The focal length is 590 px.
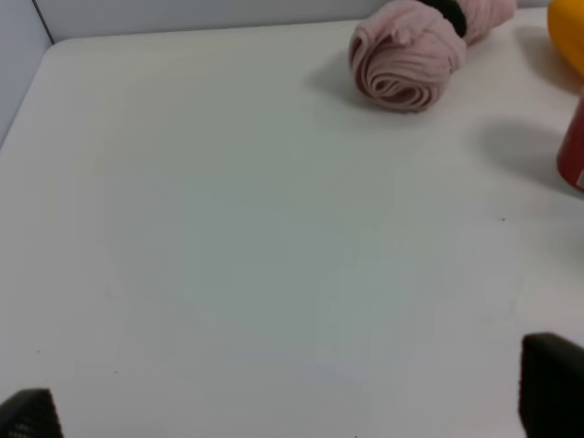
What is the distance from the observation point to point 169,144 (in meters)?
0.56

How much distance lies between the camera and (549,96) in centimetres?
57.0

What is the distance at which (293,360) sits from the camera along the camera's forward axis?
1.332 ft

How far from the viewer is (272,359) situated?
1.339ft

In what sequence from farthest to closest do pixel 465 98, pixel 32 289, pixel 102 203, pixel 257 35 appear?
1. pixel 257 35
2. pixel 465 98
3. pixel 102 203
4. pixel 32 289

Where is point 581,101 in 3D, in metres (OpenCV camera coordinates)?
(0.216, -0.088, 0.445)

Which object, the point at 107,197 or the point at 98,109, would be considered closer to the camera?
the point at 107,197

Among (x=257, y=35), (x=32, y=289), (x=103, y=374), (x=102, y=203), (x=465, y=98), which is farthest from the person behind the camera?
(x=257, y=35)

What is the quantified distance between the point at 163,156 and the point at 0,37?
0.22 metres

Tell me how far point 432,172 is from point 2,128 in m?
0.42

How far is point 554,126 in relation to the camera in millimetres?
543

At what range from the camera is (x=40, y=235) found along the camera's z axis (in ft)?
1.62

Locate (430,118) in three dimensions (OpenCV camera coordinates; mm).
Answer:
(131, -95, 561)

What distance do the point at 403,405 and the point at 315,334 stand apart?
76 mm

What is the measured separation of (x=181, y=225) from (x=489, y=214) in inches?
9.97

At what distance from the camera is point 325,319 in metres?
0.43

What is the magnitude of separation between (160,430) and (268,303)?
115mm

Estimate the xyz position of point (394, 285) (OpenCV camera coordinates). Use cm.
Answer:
(7.7, 5.0, 44.2)

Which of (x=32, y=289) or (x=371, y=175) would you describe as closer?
(x=32, y=289)

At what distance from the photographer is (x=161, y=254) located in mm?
474

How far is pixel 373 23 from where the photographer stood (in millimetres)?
523

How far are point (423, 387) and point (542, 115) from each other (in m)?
0.30

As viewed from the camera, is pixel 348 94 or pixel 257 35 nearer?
pixel 348 94
